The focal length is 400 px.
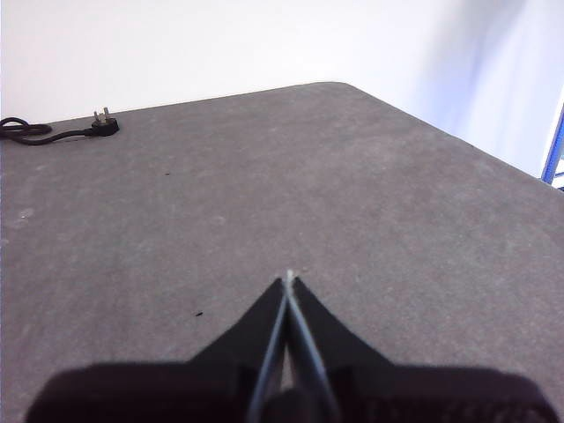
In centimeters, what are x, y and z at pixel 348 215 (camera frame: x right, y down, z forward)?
(5.8, 0.5, 38.8)

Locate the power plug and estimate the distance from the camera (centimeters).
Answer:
[104,123], 60.6 centimeters

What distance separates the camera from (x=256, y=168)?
0.484m

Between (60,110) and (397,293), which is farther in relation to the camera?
(60,110)

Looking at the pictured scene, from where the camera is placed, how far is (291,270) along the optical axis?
319mm

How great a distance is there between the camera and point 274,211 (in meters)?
0.399

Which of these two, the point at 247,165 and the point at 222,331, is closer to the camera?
the point at 222,331

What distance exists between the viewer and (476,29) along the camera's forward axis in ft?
2.808

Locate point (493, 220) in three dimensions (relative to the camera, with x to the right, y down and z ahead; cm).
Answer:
(18.9, 1.0, 37.0)

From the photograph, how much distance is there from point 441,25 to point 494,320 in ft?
2.425

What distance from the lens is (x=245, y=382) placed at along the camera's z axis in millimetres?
63

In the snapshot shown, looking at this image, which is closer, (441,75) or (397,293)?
(397,293)

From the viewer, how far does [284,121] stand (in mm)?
621

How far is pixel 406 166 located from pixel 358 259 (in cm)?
18.6

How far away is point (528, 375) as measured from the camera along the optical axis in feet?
0.776

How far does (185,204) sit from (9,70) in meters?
0.427

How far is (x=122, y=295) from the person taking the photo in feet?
1.007

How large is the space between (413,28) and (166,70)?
1.627 ft
